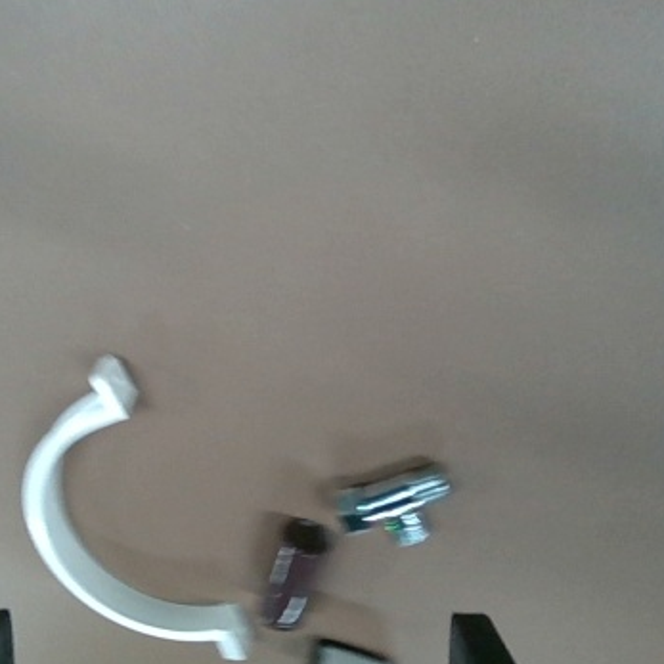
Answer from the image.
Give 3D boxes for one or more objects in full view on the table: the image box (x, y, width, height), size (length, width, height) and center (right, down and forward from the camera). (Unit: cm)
1. white curved plastic part: [23, 356, 228, 304], [19.5, 9.7, 2.3], [-12.2, 11.3, 41.7] cm

